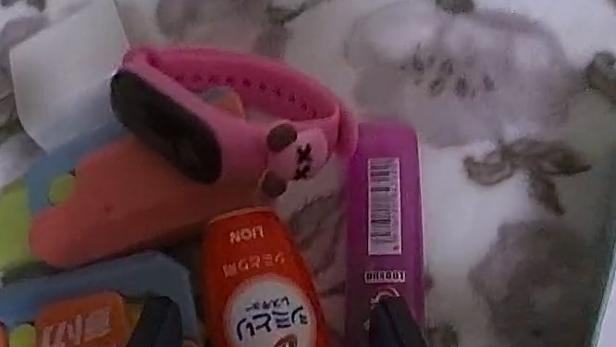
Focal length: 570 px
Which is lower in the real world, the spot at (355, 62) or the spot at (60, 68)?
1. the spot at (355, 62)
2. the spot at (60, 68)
1. the spot at (355, 62)

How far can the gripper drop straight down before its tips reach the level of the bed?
16 mm

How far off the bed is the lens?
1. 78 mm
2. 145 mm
2. 145 mm

